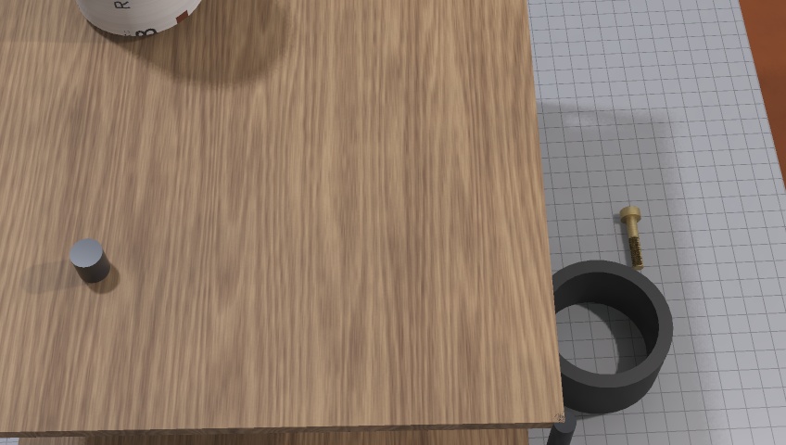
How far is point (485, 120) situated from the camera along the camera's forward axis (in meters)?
0.562

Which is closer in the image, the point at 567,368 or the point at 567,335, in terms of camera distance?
the point at 567,368

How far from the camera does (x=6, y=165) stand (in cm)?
55.4

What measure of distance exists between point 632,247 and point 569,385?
0.444ft

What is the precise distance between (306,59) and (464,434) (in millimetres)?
220

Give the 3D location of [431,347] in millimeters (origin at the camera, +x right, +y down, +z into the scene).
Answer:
(17, 54, 502)

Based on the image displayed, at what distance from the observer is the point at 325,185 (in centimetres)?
54.5

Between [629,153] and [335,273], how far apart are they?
44.5 cm

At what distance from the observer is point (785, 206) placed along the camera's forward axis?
0.879 meters

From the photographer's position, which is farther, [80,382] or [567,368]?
[567,368]

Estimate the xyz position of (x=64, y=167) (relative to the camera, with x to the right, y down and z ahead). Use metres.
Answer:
(-0.157, -0.026, 0.553)

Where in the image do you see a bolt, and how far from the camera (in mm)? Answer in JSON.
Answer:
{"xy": [631, 221], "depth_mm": 862}

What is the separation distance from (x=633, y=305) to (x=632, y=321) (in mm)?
20

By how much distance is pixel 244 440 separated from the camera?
635mm

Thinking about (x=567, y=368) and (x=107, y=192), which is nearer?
(x=107, y=192)

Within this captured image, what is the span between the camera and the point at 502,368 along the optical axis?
0.497 meters

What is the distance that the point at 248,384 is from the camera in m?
0.495

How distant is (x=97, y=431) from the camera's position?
0.487 meters
